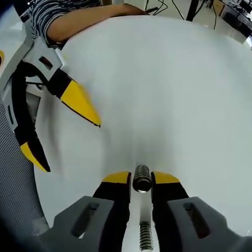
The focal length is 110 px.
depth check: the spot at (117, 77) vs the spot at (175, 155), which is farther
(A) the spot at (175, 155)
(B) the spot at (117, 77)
(B)
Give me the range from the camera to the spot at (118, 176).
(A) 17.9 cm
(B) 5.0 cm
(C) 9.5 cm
(C)
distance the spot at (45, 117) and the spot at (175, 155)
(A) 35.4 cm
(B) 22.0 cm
(B)
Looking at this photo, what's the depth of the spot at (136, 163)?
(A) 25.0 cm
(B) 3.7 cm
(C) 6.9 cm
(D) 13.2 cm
(D)
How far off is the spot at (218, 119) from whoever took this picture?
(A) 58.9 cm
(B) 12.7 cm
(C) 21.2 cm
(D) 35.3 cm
(B)
